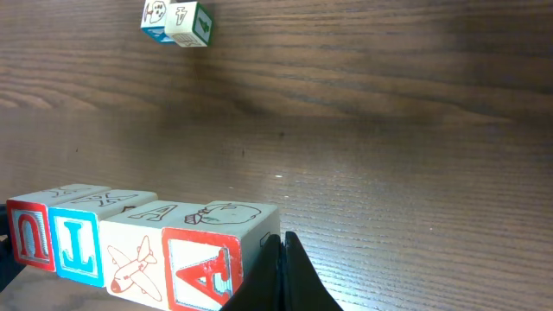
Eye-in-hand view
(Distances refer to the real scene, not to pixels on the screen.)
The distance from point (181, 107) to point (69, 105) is 15.3 cm.
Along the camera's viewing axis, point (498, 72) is 19.3 cm out.
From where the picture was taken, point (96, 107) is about 30.5 cm away.
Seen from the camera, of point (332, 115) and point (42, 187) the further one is point (42, 187).
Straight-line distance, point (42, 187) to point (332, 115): 32.9 cm.
